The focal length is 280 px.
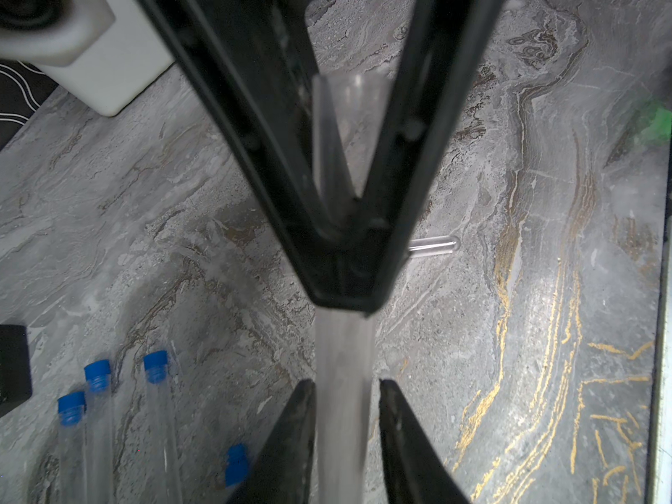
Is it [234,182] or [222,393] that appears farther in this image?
[234,182]

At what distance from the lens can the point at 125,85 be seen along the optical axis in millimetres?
347

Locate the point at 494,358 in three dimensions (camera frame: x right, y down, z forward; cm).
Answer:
(11.4, 7.1, 20.1)

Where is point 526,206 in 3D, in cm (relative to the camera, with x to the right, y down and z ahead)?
(16.1, -3.7, 22.8)

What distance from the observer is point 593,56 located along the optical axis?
25.8cm

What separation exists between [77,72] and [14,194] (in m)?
0.163

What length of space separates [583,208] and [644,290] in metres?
0.067

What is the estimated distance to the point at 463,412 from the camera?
19.6cm

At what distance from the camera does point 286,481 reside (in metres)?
0.067

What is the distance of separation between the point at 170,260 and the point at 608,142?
0.411 meters

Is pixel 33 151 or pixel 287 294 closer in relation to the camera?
pixel 287 294

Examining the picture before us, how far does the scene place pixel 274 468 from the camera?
66mm

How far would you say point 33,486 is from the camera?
0.239m

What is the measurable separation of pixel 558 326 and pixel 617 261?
0.221 ft

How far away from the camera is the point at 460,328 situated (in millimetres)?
211

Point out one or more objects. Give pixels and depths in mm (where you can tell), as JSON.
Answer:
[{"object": "thin clear test tube", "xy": [344, 344]}, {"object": "grey marble table", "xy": [519, 305], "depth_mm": 208}, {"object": "small bright blue plastic stopper", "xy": [96, 376], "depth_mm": 245}]

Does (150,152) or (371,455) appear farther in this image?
(150,152)

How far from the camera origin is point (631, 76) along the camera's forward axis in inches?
9.62
